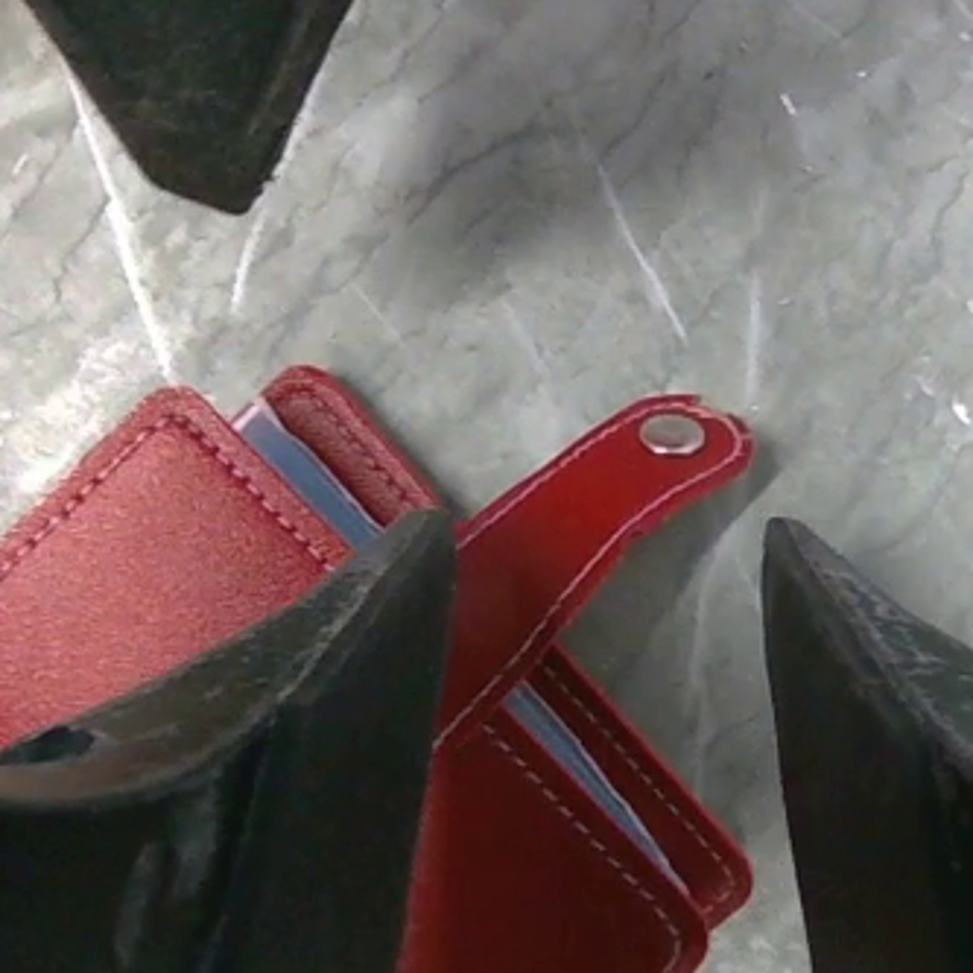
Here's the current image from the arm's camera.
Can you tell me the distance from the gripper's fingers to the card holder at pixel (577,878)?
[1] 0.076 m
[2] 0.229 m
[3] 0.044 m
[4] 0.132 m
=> [3] 0.044 m
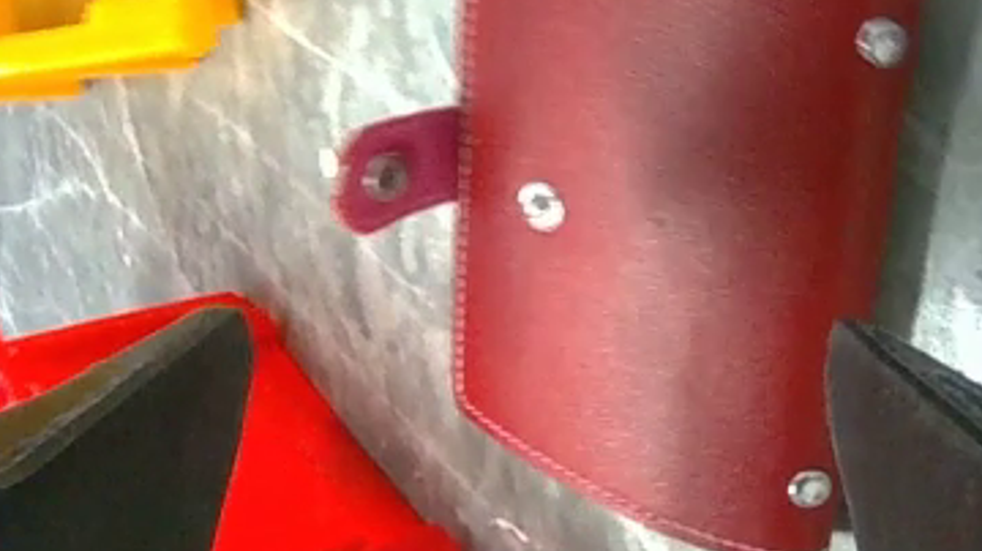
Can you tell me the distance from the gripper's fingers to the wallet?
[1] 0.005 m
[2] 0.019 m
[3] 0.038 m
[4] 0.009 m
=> [3] 0.038 m
